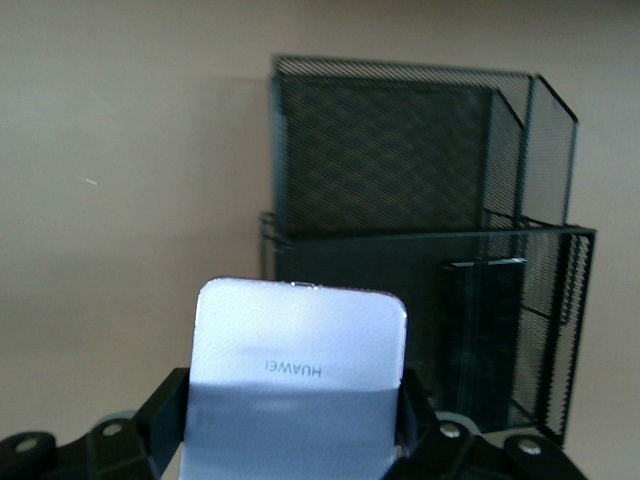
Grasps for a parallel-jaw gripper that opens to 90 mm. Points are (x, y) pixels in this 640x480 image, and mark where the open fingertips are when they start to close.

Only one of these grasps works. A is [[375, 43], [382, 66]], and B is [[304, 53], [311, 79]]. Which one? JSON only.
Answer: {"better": "B", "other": "slips"}

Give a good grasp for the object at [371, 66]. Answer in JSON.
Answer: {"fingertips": [[269, 71], [366, 51]]}

